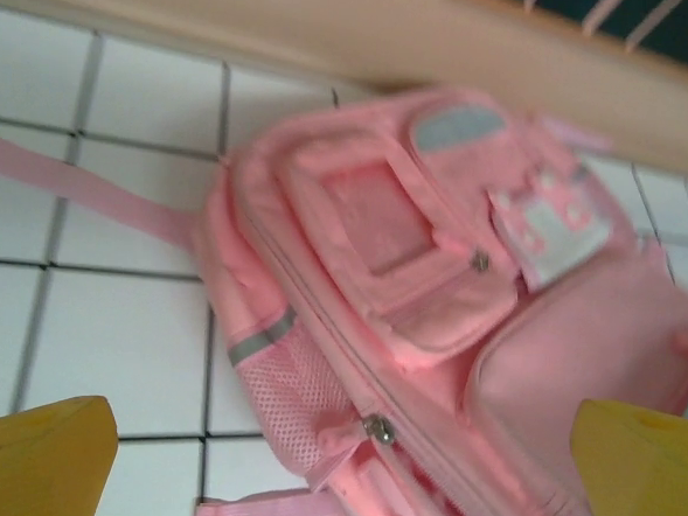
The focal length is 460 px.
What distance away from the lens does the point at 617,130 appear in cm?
55.4

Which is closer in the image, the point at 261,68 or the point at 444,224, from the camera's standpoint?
the point at 444,224

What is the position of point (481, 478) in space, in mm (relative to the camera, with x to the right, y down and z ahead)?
(67, 107, 225)

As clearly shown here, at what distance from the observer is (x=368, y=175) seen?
0.316 metres

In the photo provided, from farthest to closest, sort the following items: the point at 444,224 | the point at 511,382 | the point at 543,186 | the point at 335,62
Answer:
the point at 335,62 → the point at 543,186 → the point at 444,224 → the point at 511,382

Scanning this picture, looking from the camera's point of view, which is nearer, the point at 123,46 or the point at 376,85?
the point at 123,46

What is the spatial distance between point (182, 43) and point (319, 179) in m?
0.203

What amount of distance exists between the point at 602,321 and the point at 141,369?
0.292 m

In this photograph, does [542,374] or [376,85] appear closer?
[542,374]

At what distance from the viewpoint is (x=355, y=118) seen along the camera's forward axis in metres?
0.345

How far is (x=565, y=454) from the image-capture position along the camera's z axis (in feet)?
0.794

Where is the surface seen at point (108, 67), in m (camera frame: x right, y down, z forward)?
(-0.181, -0.147, 0.348)

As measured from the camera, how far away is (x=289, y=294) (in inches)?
9.83

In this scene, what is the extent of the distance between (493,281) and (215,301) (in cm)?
17.1

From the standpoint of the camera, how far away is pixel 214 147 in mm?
357

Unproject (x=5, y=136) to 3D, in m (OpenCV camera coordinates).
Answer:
(-0.224, -0.081, 0.298)

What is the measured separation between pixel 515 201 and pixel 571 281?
0.075m

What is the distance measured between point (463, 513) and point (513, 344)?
94mm

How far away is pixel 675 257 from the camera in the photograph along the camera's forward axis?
1.758 feet

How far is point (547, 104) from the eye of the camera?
508mm

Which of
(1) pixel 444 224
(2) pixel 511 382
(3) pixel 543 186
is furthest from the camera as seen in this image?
(3) pixel 543 186

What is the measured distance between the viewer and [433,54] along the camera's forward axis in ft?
1.437

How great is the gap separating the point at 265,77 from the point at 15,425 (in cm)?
38.0
